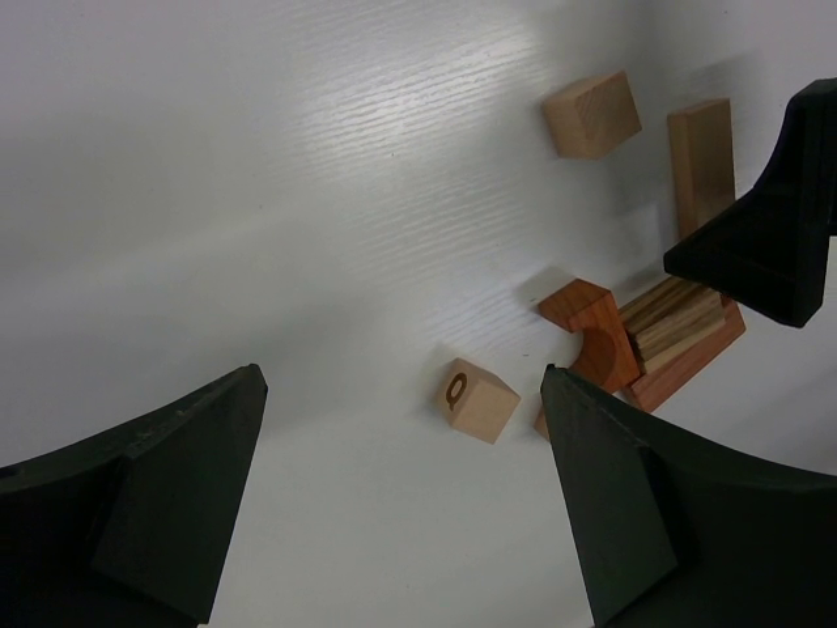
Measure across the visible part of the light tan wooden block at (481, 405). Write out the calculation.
Physical size ~ 4.0 cm
Opposite edges: (441, 385), (508, 418)
Size in the image = sqrt((508 - 441)**2 + (418 - 385)**2) = 75 px
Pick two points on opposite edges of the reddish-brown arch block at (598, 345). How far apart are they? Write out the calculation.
Physical size ~ 6.5 cm
Opposite edges: (566, 286), (621, 387)
Size in the image = sqrt((621 - 566)**2 + (387 - 286)**2) = 115 px
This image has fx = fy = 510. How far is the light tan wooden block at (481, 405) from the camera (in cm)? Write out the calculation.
Distance from the camera = focal length * physical size / size in the image = 510 * 4.0 / 75 = 27.2 cm
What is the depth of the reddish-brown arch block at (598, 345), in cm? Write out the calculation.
Distance from the camera = focal length * physical size / size in the image = 510 * 6.5 / 115 = 28.8 cm
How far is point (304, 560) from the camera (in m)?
0.29
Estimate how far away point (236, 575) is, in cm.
27.8
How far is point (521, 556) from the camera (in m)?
0.34
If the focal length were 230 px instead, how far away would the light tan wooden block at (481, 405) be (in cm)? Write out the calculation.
Distance from the camera = focal length * physical size / size in the image = 230 * 4.0 / 75 = 12.3 cm
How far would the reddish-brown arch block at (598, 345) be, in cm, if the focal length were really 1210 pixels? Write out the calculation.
Distance from the camera = focal length * physical size / size in the image = 1210 * 6.5 / 115 = 68.4 cm
